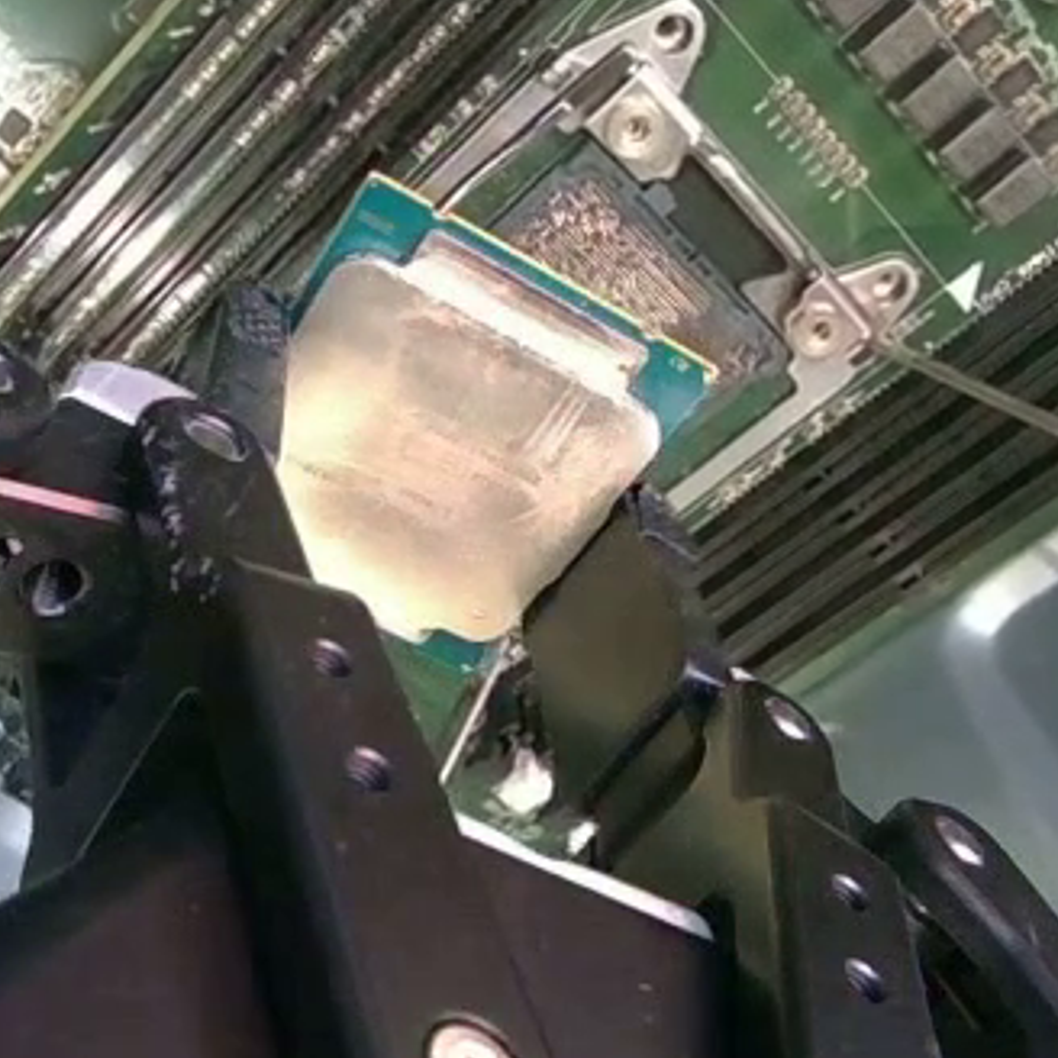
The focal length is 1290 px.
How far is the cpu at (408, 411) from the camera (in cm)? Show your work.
True span ≈ 4.2 cm
Opposite edges: (292, 342), (599, 526)
Apparent span = √((599 − 292)² + (526 − 342)²) = 358 px
Distance = focal length × true span ÷ apparent span = 1290 × 4.2 ÷ 358 = 15.1 cm
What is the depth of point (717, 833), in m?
0.104
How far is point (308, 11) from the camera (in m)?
0.180
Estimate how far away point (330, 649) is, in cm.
8.8
